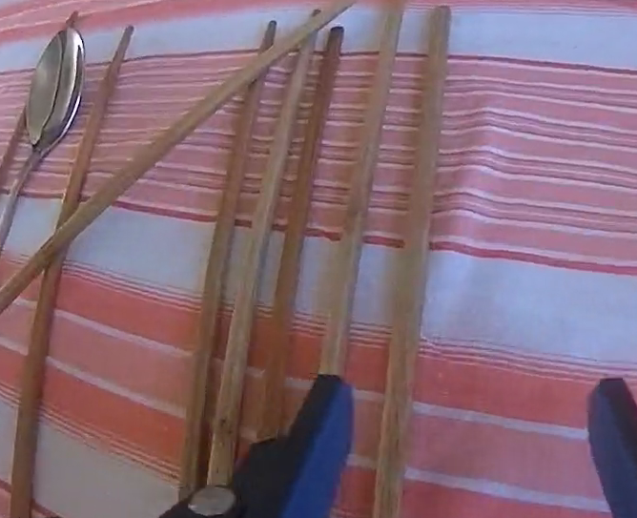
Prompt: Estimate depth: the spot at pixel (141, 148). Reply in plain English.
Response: That's 22.7 cm.

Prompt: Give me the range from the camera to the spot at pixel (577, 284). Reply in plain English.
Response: Depth: 14.6 cm.

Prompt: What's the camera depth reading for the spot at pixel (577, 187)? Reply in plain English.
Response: Depth: 16.1 cm.

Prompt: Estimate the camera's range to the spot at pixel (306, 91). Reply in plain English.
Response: Estimated at 21.7 cm.

